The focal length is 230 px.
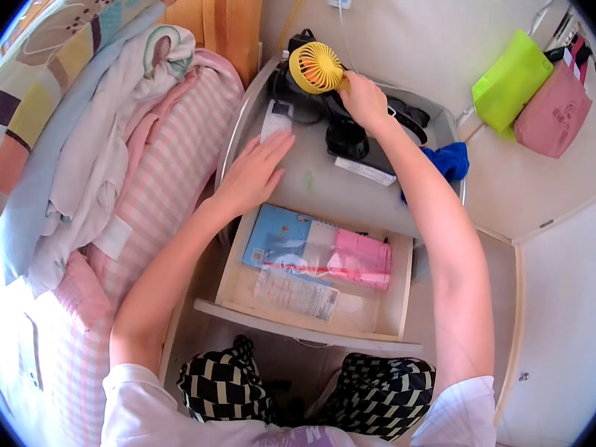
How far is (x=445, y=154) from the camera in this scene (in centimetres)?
41.1

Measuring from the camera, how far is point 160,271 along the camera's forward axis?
0.835 feet

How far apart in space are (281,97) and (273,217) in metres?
0.308

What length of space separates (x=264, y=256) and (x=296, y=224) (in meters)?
0.119

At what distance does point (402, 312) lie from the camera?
45.0 centimetres

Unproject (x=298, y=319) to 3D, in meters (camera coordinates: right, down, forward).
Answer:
(0.001, 0.232, 0.521)

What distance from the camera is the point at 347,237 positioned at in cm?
57.9

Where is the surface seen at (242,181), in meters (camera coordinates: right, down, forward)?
(-0.081, -0.062, 0.325)

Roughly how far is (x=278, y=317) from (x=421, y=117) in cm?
65.3

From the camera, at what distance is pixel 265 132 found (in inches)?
15.52

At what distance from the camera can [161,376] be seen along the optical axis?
34.1 centimetres

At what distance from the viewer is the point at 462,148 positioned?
15.66 inches

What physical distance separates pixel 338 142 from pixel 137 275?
1.283 feet

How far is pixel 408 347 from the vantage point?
36.8cm

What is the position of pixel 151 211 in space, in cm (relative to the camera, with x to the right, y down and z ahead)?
(-22.1, -1.8, 29.7)

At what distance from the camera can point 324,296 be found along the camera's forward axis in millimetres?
546
